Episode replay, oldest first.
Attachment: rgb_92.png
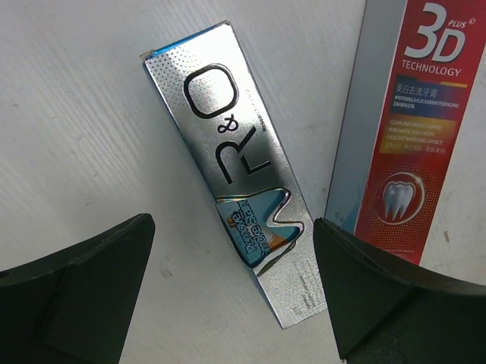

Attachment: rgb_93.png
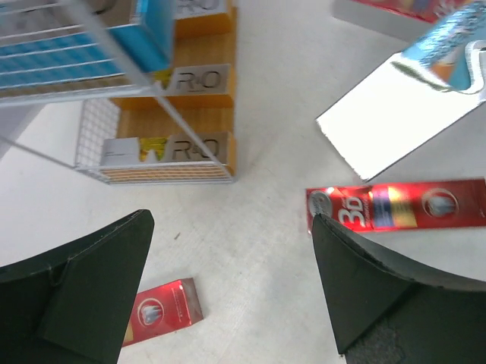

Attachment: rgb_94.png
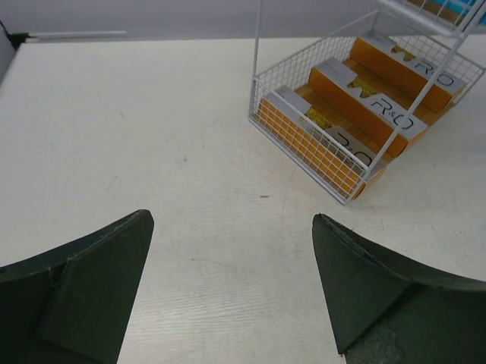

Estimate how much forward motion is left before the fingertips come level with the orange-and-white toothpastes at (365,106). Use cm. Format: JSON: {"result_cm": 27.8}
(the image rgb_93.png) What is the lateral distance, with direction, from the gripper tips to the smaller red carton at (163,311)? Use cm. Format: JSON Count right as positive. {"right_cm": -8.8}
